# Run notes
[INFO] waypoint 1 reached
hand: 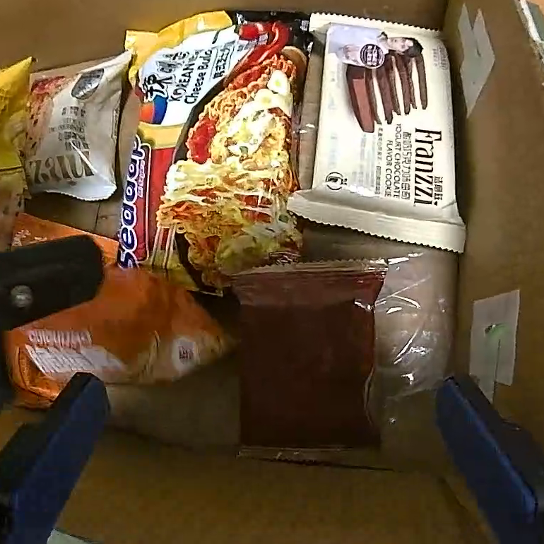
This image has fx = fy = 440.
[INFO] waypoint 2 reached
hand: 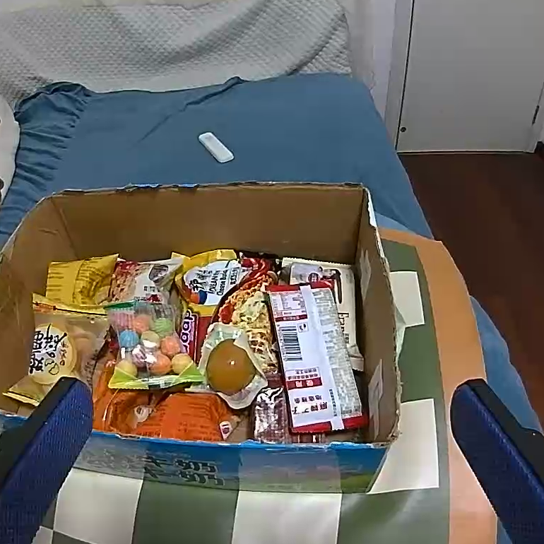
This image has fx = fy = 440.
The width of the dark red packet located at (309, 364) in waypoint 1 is 5.6cm.
